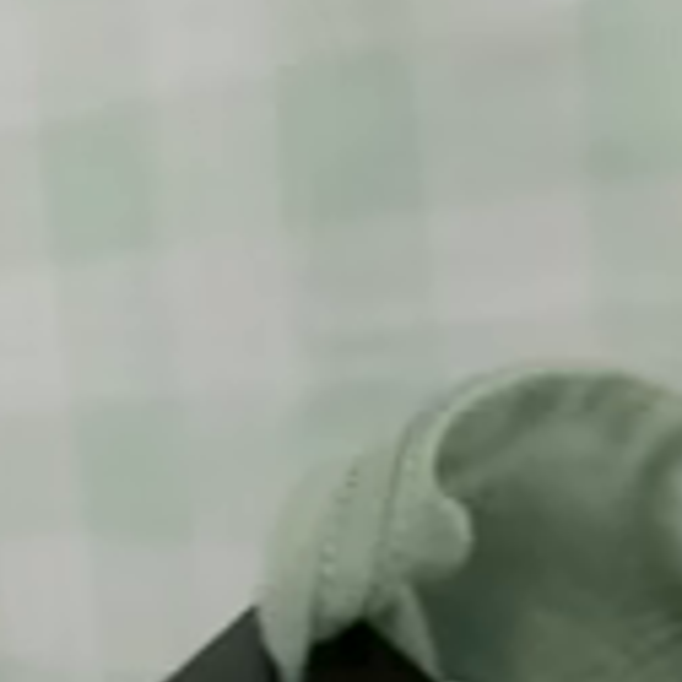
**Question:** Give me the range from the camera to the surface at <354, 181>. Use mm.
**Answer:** The surface at <354, 181> appears at a camera distance of 307mm.

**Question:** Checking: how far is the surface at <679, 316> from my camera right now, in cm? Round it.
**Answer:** From the lens, the surface at <679, 316> is about 27cm away.

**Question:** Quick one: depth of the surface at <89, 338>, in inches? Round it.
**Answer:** The estimated depth of the surface at <89, 338> from the camera is 14in.

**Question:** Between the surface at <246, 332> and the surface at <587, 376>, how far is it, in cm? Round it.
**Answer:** The distance of the surface at <587, 376> from the surface at <246, 332> is about 10cm.

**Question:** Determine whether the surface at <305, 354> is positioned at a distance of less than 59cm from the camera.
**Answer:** Yes

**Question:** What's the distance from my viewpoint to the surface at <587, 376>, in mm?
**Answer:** The z-distance from the camera to the surface at <587, 376> is 270mm.

